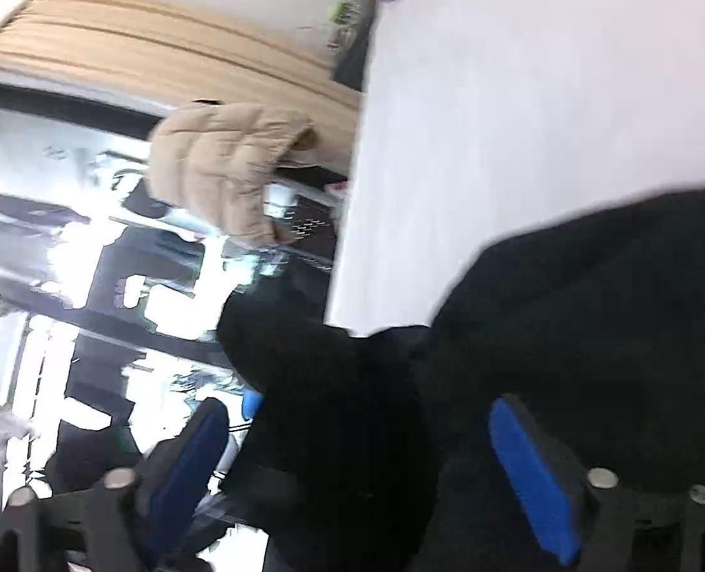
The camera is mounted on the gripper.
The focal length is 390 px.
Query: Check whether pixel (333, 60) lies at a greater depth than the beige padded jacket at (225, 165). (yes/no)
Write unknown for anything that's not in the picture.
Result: yes
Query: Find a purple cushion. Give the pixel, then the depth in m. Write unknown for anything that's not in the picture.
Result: unknown
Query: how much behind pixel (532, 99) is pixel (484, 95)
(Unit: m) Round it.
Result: approximately 0.08 meters
